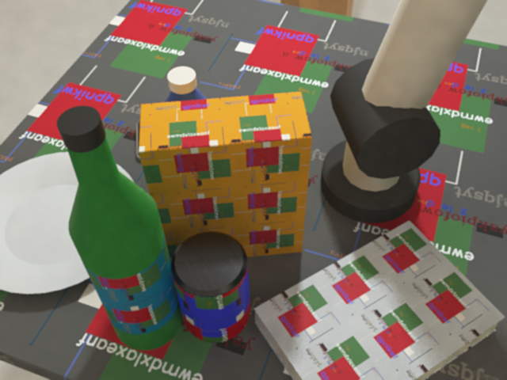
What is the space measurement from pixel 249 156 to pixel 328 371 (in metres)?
0.224

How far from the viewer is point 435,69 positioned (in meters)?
0.548

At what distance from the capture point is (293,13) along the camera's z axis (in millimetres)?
990

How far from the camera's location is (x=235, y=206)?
23.21 inches

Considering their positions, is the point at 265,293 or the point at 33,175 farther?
the point at 33,175

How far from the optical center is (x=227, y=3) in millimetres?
1013

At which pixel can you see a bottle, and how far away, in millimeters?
(119, 237), 447 millimeters

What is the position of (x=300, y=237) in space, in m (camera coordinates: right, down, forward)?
(0.055, 0.055, 0.646)

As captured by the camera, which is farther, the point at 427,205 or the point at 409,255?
the point at 427,205

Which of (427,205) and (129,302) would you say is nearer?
(129,302)

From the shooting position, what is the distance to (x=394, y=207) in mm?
673

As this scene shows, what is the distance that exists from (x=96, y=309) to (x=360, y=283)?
296 mm

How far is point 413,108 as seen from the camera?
0.584 meters

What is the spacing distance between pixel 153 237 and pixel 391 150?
0.926ft

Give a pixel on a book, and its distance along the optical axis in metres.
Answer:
[378, 314], 0.584 metres

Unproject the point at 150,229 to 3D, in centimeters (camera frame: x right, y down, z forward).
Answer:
(-8.6, 3.3, 46.5)

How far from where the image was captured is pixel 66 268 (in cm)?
65.1

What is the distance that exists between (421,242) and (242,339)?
0.758 feet

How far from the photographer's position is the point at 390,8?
238.6cm
